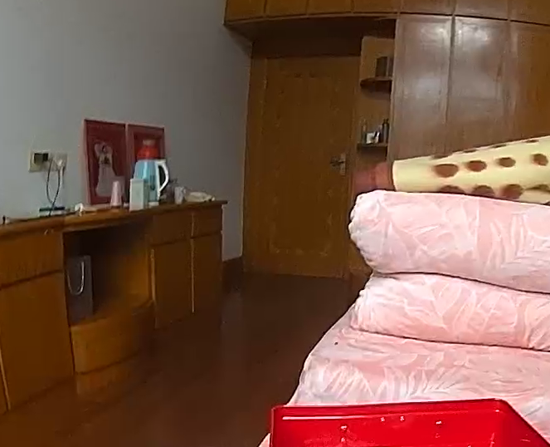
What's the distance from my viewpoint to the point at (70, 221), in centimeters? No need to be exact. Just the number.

187

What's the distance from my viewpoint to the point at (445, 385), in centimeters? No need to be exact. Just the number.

84

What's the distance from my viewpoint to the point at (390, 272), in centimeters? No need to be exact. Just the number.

112

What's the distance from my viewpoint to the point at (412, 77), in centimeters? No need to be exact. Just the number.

346

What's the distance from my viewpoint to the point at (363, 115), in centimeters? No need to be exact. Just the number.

388

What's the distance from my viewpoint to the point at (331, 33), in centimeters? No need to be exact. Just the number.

405

